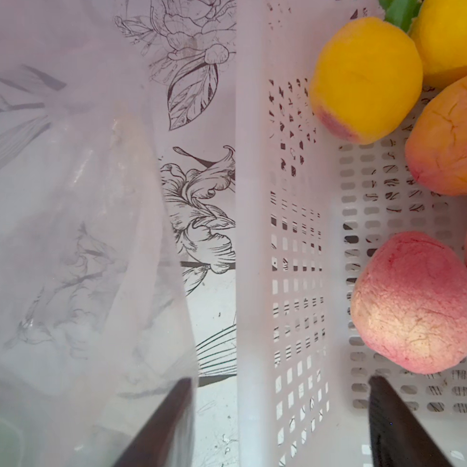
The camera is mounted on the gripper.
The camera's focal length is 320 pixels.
Operator: Tell me the sideways distance I'd have to cover to line up with the white basket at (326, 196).
Robot: 1.2 inches right.
Operator: What's the lateral misalignment of the peach at (415, 301) relative to the jaws?
Robot: 2.7 inches right.
Operator: tcp to the peach at (415, 301) along the approach axis, how far
Robot: ~2.7 inches.
Operator: Along the approach direction, how far is the white basket past the fingertips?
Robot: ~6.3 inches.
